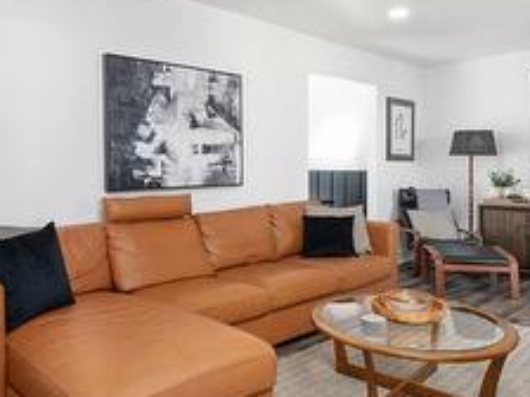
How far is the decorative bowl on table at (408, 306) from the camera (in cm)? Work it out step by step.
Edge pixels: (371, 300), (444, 313)
Physical span ≈ 37.4 cm
Apparent span = √((444 − 371)² + (313 − 300)²) = 74 px
Focal length ≈ 490 px
Distance from the camera = focal length × physical span / apparent span = 490 × 37.4 / 74 = 247.6 cm
